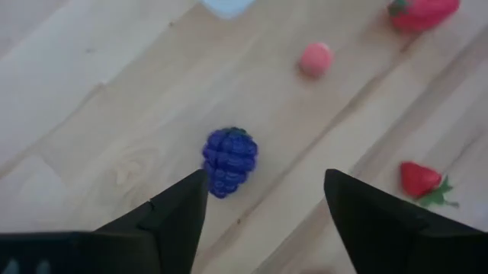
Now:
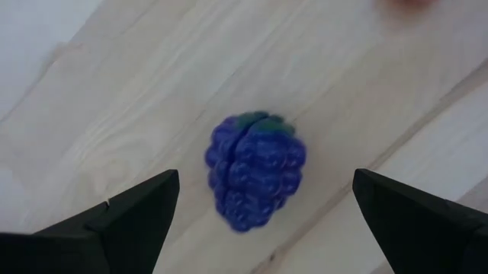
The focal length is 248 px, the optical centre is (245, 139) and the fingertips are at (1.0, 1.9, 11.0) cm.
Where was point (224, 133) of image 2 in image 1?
[214, 137]
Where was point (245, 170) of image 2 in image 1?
[226, 156]
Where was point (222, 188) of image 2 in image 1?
[212, 168]
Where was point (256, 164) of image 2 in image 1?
[232, 153]
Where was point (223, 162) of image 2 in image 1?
[213, 152]
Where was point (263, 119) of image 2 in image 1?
[235, 130]
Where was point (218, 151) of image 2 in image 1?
[211, 147]
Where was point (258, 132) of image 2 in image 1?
[233, 136]
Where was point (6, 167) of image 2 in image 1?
[50, 166]
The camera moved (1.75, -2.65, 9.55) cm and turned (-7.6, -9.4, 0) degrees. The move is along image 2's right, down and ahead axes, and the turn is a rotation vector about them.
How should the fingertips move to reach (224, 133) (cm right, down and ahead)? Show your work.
Match in image 1: (214, 137)
Lens distortion: small
Without the rotation = (214, 137) rotated by (7.6, 9.4, 0) degrees = (255, 104)
Shift in x = 255 - 224 = 31 px
Pixels from centre = 255 - 245 = 10 px
Depth = (focal length * move right - pixels from centre * move ahead) / shift = (248 * 1.75 - 10 * 9.55) / 31 = (434 - 95.5) / 31 = 338.5 / 31 = 10.9 cm
Right of the camera = (x - centre x) * depth / focal length = (224 - 245) * 10.9 / 248 = -0.9 cm
Down from the camera = (y - centre y) * depth / focal length = (133 - 139) * 10.9 / 248 = -0.3 cm
From the fingertips = (right, down, depth) - fingertips = (-0.9, -0.3, 10.9) - (1.0, 1.9, 11.0) = (-1.9, -2.2, -0.1) cm
Would closing now pinch that exact spot? no
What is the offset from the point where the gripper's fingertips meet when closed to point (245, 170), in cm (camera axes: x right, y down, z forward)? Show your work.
Match in image 1: (226, 156)
Lens distortion: small
Without the rotation = (226, 156) rotated by (7.6, 9.4, 0) degrees = (267, 123)
Shift in y = 123 - 170 = -47 px
Pixels from centre = 123 - 139 = -16 px
Depth = (focal length * move down - pixels from centre * move ahead) / shift = (248 * (-2.65) - (-16) * 9.55) / (-47) = (-657.2 - (-152.8)) / (-47) = -504.4 / (-47) = 10.7 cm
Right of the camera = (x - centre x) * depth / focal length = (245 - 245) * 10.7 / 248 = 0.0 cm
Down from the camera = (y - centre y) * depth / focal length = (170 - 139) * 10.7 / 248 = 1.3 cm
From the fingertips = (right, down, depth) - fingertips = (0.0, 1.3, 10.7) - (1.0, 1.9, 11.0) = (-1.0, -0.6, -0.3) cm
Would closing now pinch that exact spot? yes
